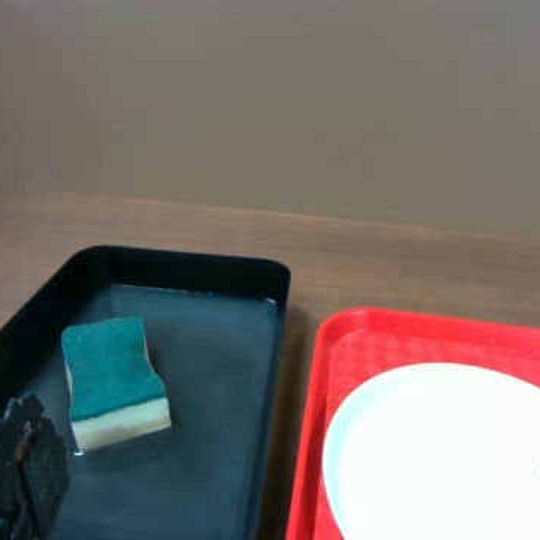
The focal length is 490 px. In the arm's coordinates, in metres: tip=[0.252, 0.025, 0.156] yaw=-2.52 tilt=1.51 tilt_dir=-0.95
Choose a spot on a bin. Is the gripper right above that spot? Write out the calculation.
Bin: pixel (216, 377)
Going straight down, the gripper lands: below the image
Offset right in the image ≈ -0.051 m
Offset up in the image ≈ 0.199 m
Image right, in the arm's axes = (cos(yaw), sin(yaw)) = (cos(-2.52), sin(-2.52)) = (-0.813, -0.582)
Image up, in the arm's axes = (-sin(yaw), cos(yaw)) = (0.582, -0.813)
Move = offset right × image right + offset up × image up = -0.051 × (-0.813, -0.582) + 0.199 × (0.582, -0.813) = (0.157, -0.132) m
Target = tip + move = (0.252, 0.025) + (0.157, -0.132) = (0.409, -0.107) m
Length of the move = √(0.157² + (-0.132)²) = 0.205 m
Lined up (within 0.02 m)? 0.205 ≥ 0.02, so no
